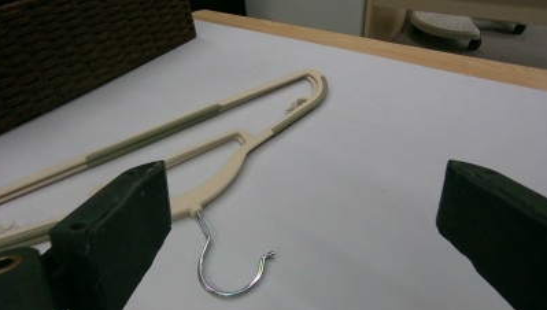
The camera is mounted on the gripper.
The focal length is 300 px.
### Between the surface at column 85, row 69 and the surface at column 209, row 106, what's the distance in mm?
191

### Distance of the surface at column 173, row 248 from the lens in mm?
227

### The surface at column 137, row 221 is it farther from camera than the surface at column 289, row 261? Write 1 for yes and 0 for no.
0

### what is distance of the surface at column 85, row 69 to the camera
Measure in mm.
406

### Report the point-to-point distance between the surface at column 137, row 221 and the surface at column 173, row 248. Measure in mm.
168

### camera to the surface at column 209, row 106 distance pls
Measure in mm.
365

### When you look at this photo, can you tell me which of the two, the surface at column 276, row 33 or the surface at column 309, row 298, is positioned farther away from the camera that took it?
surface at column 276, row 33

### Determine the distance from the surface at column 276, row 33 to the surface at column 289, row 261. Measure in mm.
455

